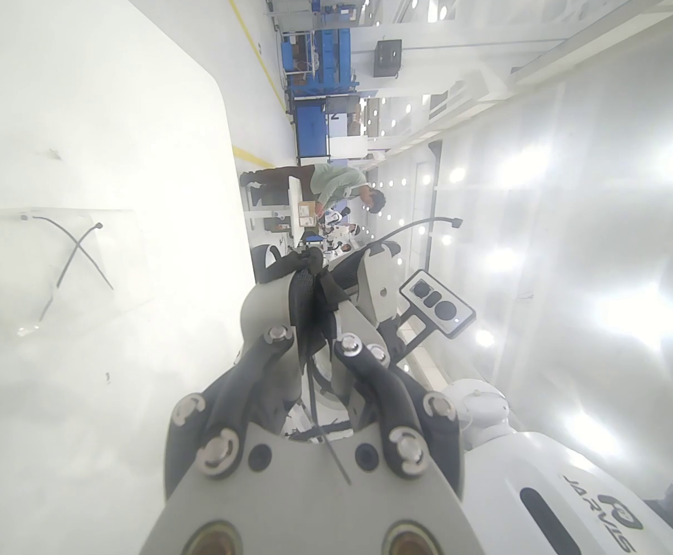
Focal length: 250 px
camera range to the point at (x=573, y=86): 10.9 feet.
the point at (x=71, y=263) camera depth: 0.7 feet.
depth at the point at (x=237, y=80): 8.4 feet.
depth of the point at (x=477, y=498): 1.2 feet.
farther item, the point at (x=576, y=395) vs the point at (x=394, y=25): The point at (x=394, y=25).
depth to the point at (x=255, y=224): 9.4 feet.
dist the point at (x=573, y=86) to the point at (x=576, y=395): 12.7 feet.
